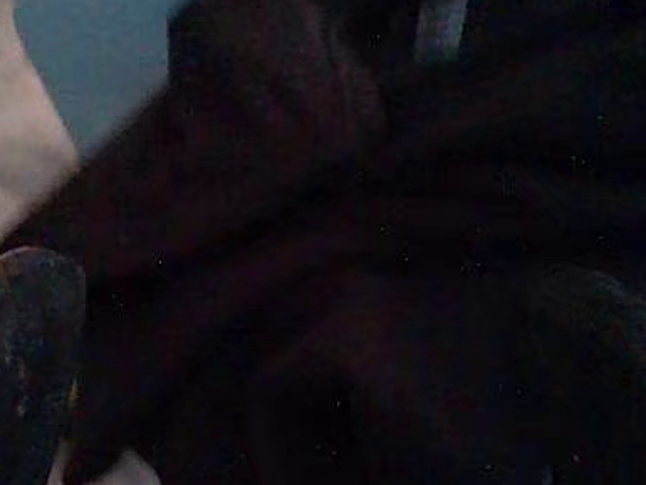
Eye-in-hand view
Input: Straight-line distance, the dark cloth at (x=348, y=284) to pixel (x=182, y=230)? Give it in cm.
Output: 6.0
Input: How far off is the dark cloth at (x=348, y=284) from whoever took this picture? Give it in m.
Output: 0.202
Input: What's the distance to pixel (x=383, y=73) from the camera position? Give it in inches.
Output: 10.1
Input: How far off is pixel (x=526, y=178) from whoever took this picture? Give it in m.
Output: 0.206
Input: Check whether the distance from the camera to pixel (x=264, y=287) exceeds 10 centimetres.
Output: Yes
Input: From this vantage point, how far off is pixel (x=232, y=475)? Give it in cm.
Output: 20.4
